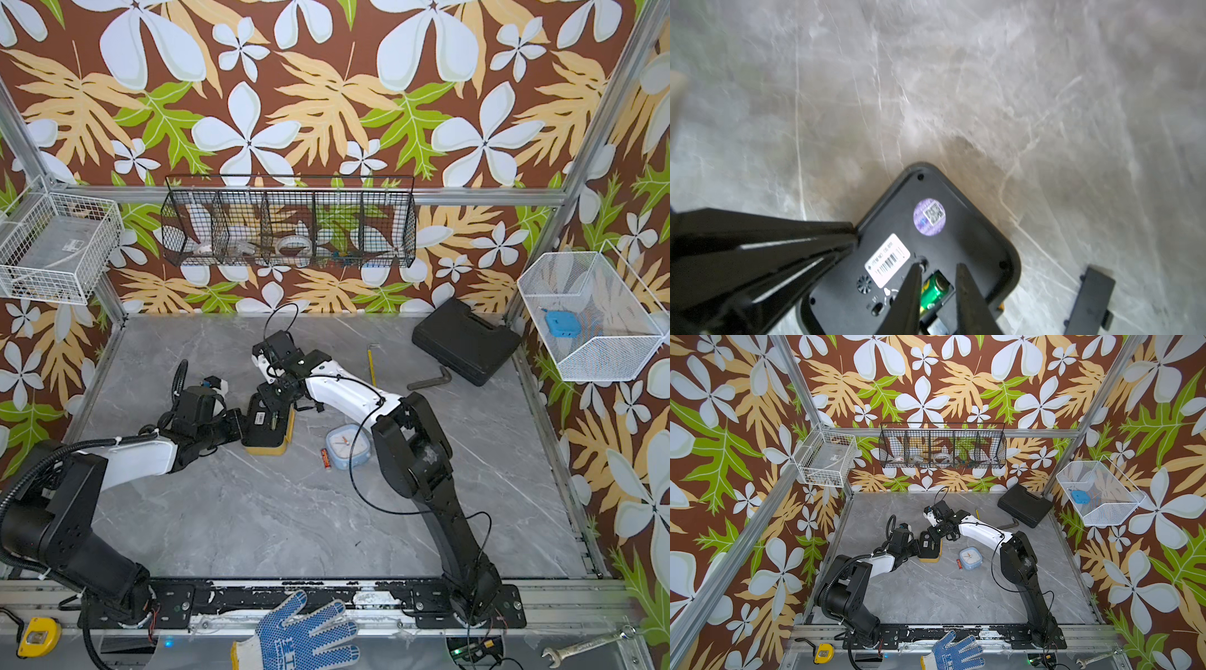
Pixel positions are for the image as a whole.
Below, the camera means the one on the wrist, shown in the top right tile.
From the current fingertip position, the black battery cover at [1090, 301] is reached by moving five inches to the right, two inches down and one inch forward.
